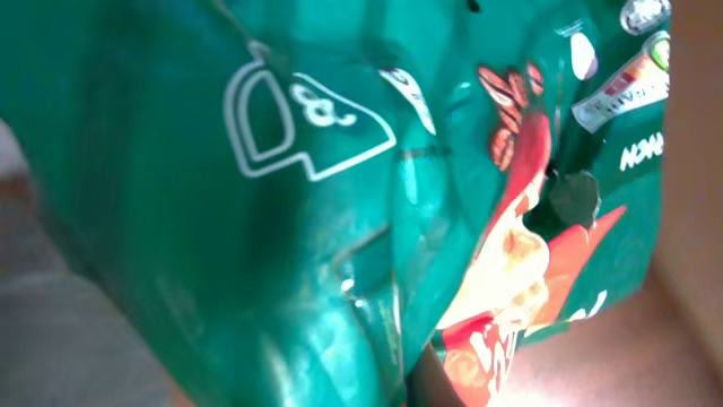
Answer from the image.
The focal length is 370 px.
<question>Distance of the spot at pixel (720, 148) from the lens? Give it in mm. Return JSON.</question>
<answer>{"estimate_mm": 416}</answer>
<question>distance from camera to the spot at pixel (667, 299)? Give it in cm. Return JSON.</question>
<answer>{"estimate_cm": 47.3}</answer>
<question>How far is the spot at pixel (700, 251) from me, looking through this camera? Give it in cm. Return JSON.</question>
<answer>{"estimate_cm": 45.1}</answer>
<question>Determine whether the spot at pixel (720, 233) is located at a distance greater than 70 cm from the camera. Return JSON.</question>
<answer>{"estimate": false}</answer>
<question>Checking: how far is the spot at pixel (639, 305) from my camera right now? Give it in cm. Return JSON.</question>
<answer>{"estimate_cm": 46.8}</answer>
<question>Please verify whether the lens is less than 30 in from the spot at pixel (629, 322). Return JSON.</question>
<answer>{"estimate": true}</answer>
